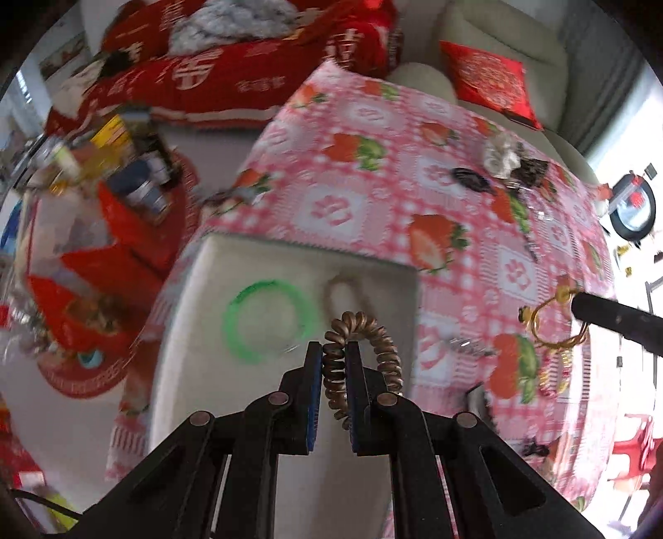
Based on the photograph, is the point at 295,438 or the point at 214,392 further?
the point at 214,392

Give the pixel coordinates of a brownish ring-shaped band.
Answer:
[343, 290]

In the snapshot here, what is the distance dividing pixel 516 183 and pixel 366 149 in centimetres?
26.6

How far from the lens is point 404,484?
0.04 metres

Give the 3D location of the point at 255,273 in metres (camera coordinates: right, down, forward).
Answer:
(-0.078, -0.010, 0.243)

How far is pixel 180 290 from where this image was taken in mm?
203

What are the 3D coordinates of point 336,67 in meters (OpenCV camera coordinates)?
(0.005, -0.483, 0.422)

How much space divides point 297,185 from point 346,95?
0.28 meters

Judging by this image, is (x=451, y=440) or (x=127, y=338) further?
(x=127, y=338)

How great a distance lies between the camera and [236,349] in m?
0.21

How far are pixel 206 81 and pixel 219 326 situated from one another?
1212 millimetres

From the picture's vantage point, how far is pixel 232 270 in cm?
24.3

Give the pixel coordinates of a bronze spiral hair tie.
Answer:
(361, 353)

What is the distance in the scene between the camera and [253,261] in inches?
9.71

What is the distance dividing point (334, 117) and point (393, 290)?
314mm

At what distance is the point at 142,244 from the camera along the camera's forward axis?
1.162 ft

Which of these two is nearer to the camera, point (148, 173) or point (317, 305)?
point (317, 305)

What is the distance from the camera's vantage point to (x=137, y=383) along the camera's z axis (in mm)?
180

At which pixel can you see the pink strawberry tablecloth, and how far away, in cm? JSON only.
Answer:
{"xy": [373, 199], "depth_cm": 29.6}

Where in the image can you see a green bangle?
(265,321)

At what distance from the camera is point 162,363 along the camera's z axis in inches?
6.94

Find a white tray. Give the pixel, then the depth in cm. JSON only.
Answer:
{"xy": [199, 331], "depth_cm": 21.7}
